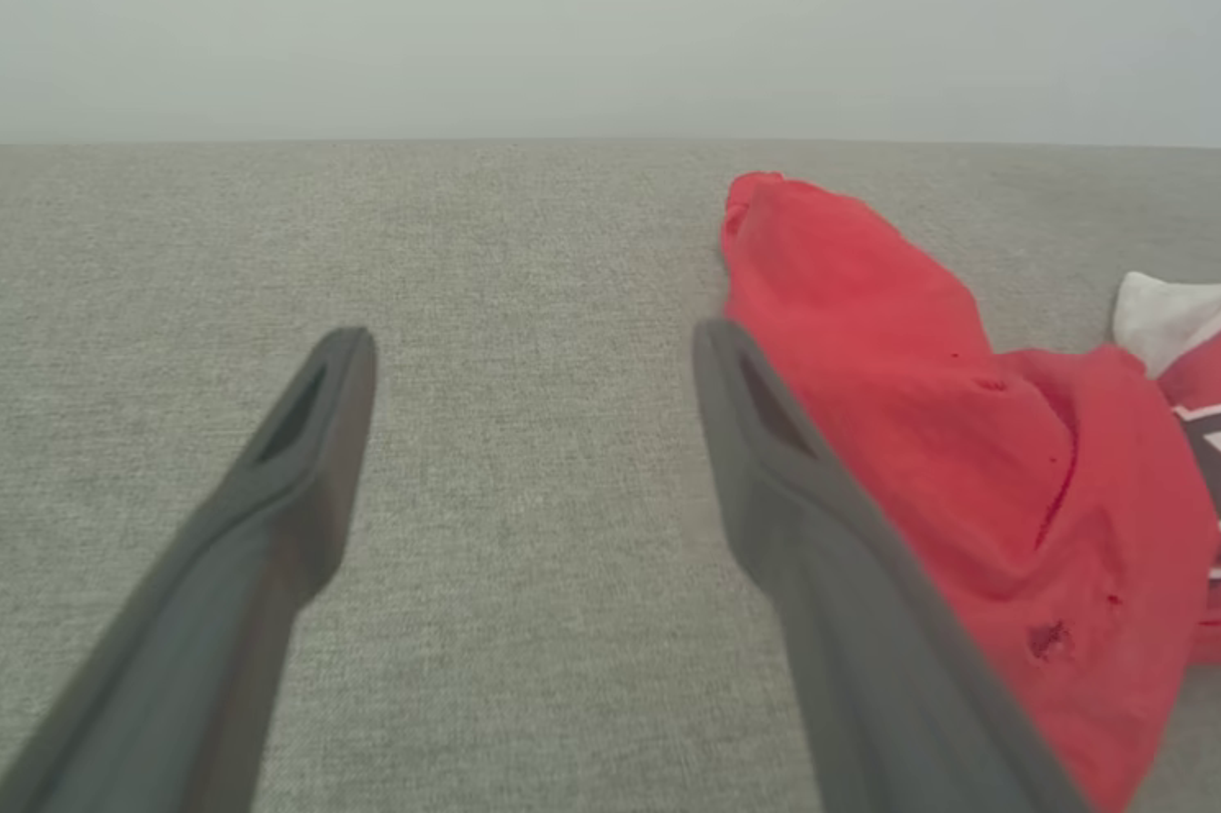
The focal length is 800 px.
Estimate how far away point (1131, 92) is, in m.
0.660
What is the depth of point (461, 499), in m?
0.217
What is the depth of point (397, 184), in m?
0.371
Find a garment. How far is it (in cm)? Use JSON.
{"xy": [1010, 448], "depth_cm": 17.3}
